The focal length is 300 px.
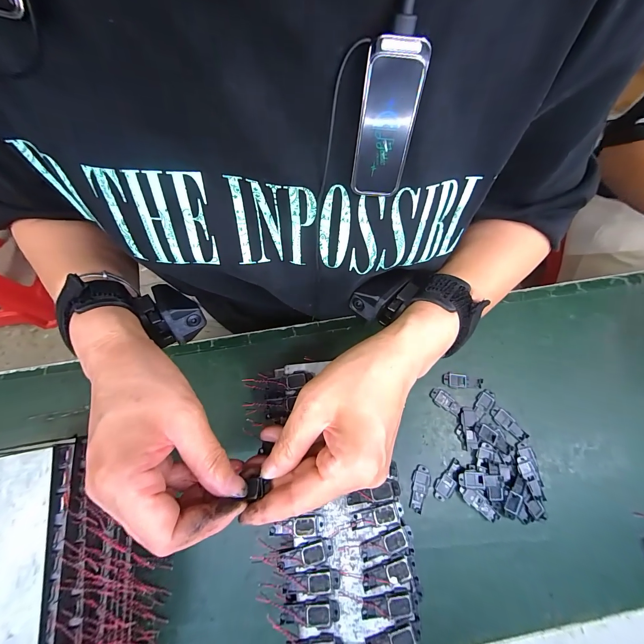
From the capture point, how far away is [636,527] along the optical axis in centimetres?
27.9

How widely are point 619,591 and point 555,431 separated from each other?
13.0cm

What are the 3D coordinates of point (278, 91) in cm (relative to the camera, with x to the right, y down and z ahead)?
(-2.0, -10.7, 14.0)

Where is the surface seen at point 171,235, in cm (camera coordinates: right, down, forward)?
(-9.8, -5.6, 19.7)

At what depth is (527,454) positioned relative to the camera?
0.294 m

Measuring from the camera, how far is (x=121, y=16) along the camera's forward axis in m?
0.122

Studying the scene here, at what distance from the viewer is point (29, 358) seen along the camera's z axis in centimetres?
102.1

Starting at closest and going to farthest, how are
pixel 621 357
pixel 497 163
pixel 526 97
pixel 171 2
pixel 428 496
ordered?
pixel 171 2 → pixel 526 97 → pixel 497 163 → pixel 428 496 → pixel 621 357

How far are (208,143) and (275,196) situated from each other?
4.3cm

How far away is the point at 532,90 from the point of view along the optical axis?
0.159 m

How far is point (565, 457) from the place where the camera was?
0.293 metres

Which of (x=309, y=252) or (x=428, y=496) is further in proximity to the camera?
(x=428, y=496)

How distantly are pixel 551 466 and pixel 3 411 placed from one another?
1.781 feet

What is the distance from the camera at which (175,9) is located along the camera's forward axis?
117 millimetres

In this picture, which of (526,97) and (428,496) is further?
(428,496)

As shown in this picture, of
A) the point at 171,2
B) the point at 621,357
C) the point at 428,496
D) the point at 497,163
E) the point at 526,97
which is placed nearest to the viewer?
the point at 171,2

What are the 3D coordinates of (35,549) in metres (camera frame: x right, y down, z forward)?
(-0.188, 0.149, 0.199)

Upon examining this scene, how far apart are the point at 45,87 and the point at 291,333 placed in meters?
0.247

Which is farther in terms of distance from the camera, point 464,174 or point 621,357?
point 621,357

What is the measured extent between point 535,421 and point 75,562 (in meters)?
0.405

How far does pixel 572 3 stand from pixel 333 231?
147 millimetres

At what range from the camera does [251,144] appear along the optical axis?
155 mm

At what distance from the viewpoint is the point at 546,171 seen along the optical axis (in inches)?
8.32
